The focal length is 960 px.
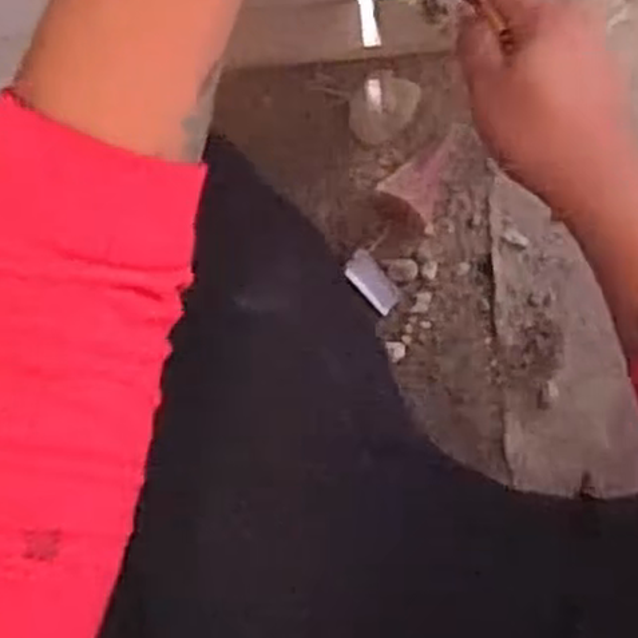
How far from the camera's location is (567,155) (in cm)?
44.6

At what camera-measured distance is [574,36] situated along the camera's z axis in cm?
44.8

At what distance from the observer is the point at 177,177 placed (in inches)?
10.46

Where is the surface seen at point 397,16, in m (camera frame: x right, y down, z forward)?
(0.062, -0.235, 0.732)

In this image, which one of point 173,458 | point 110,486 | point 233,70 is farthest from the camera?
point 233,70

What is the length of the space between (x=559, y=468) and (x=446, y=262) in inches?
7.55

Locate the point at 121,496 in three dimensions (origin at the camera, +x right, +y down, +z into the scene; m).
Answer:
(-0.057, 0.052, 0.286)

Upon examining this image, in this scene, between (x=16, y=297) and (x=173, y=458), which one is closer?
(x=16, y=297)

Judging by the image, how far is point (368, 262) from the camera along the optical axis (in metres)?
0.78

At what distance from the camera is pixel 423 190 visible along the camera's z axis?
746mm

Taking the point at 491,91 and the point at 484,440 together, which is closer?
the point at 491,91

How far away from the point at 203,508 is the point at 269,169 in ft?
1.20

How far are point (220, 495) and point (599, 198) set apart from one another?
22.3cm

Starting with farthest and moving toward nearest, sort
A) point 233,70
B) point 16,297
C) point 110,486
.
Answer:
point 233,70, point 110,486, point 16,297

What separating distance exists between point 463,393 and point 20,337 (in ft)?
1.88

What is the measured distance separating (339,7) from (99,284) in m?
0.53

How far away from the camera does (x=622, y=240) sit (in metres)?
0.43

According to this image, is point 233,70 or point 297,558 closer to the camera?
point 297,558

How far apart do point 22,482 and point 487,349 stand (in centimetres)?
56.9

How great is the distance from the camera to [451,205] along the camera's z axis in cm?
77.7

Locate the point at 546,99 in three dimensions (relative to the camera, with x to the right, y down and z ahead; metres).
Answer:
(0.109, -0.105, 0.450)

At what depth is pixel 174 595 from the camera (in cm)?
44.4

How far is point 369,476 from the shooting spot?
464mm
